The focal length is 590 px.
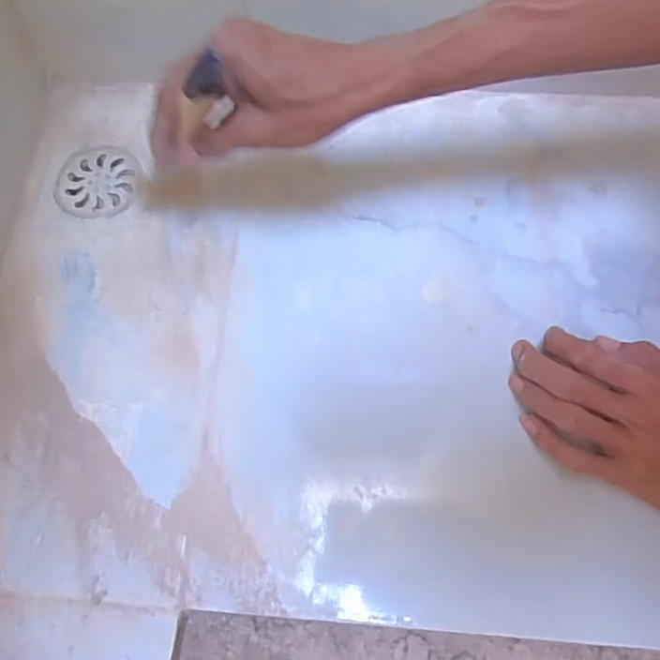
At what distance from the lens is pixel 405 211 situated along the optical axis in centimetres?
49.8

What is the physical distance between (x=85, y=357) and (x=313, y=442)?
187mm

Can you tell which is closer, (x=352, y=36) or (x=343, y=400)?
(x=343, y=400)

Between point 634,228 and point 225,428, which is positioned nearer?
point 225,428

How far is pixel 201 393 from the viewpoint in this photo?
0.437 meters

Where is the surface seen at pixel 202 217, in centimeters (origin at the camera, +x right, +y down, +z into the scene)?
(-10.7, -9.5, 49.4)

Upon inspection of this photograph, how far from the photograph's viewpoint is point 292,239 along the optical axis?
48.8cm

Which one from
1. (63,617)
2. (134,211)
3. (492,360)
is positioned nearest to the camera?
(63,617)

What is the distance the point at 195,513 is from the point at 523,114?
44.2cm

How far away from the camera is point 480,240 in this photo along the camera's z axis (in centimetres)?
48.6

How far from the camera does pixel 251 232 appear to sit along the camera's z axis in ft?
1.609

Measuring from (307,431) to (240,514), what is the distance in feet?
0.244

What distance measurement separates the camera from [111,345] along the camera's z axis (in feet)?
1.493

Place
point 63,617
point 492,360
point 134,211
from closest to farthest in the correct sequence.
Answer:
point 63,617 → point 492,360 → point 134,211

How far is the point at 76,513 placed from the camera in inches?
16.12

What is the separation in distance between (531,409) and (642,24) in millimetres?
246

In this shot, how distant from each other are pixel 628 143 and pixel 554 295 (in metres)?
0.177

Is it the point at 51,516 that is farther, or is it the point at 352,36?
the point at 352,36

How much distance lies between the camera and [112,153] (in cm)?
53.1

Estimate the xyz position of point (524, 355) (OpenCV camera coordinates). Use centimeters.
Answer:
(14.0, 1.9, 42.2)

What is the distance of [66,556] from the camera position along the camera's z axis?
1.306ft

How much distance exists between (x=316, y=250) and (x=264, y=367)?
0.108 meters

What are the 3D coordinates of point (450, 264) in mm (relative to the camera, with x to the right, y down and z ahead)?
(98, -53, 477)
